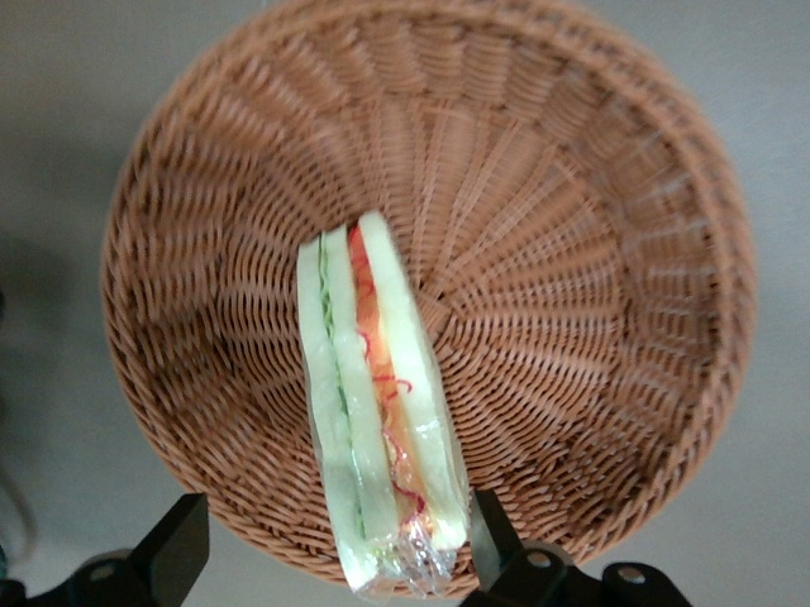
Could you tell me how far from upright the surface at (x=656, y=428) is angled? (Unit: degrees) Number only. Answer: 26
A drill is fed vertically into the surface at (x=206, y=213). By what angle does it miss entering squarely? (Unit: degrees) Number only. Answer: 58
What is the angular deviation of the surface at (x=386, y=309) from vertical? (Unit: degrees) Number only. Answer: 52
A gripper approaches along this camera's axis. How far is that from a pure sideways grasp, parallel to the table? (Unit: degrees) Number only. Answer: 74
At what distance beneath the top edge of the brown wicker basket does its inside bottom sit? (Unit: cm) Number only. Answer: 4
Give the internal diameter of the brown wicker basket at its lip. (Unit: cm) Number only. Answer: 27
